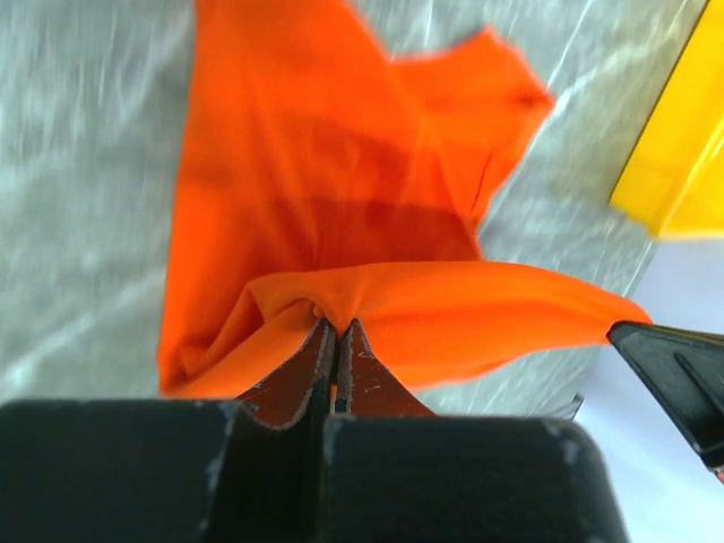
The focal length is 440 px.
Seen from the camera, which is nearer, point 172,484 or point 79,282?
point 172,484

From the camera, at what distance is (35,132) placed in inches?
6.51

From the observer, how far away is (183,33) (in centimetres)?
17.7

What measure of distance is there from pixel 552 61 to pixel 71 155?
11.78 inches

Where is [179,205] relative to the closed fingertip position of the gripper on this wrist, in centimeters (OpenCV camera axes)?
(-7.9, -5.0, 5.8)

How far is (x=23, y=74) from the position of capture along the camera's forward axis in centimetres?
15.6

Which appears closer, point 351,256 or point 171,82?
point 171,82

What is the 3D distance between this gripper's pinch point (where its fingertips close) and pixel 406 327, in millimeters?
58

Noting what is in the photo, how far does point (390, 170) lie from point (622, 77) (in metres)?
0.244

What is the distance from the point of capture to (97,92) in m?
0.170

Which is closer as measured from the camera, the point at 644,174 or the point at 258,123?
the point at 258,123

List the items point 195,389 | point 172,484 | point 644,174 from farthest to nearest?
point 644,174 > point 195,389 > point 172,484

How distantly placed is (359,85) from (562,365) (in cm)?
54.1

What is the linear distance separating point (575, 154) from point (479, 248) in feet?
0.444

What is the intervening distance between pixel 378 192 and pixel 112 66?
0.150m

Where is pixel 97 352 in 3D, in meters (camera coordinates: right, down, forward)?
(-0.133, 0.039, 0.222)

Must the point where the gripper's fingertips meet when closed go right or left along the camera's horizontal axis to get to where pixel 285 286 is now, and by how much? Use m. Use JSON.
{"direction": "left", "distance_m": 0.027}

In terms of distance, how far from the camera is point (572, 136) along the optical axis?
36.4 centimetres

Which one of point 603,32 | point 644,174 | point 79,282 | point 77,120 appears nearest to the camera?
point 77,120

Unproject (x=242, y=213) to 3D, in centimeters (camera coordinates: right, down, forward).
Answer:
(-6.0, -3.1, 22.6)

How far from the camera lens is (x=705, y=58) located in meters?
0.377

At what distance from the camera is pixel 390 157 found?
0.859 feet

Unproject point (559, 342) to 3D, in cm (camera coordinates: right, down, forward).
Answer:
(11.5, 3.9, 25.5)

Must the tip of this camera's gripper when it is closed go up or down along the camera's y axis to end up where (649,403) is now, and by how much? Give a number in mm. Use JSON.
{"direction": "down", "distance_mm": 178}

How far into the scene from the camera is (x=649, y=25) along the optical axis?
350 millimetres

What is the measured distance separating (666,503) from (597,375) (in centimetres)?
20.4

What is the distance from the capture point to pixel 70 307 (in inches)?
8.04
